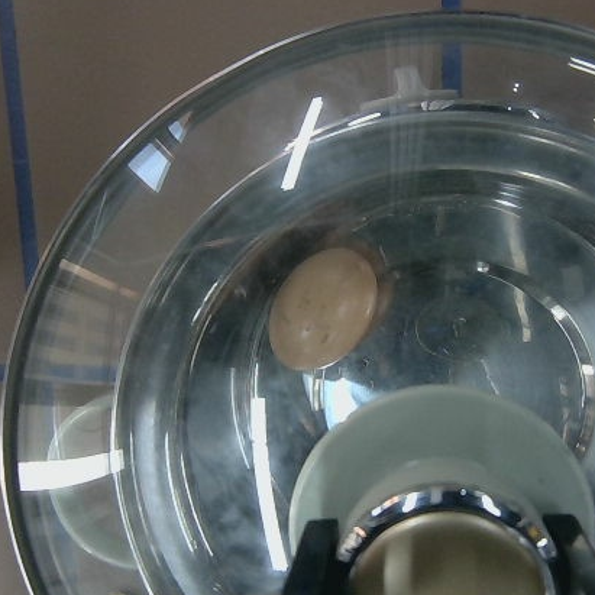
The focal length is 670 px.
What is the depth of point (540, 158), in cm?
22.3
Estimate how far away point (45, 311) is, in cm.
19.8
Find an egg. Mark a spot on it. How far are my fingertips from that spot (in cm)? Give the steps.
Where the fingertips would meet: pixel (439, 555), depth ≈ 16.0 cm
Egg: pixel (322, 311), depth ≈ 27.3 cm
Ahead = object depth − fingertip depth = 27.3 − 16.0 = 11.3 cm
Right of the fingertips ≈ -4.0 cm
Down from the fingertips ≈ -5.7 cm
Straight-line distance = √(ahead² + right² + down²) = √(11.3² + (-4.0)² + (-5.7)²) = 13.3 cm
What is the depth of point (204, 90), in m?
0.194
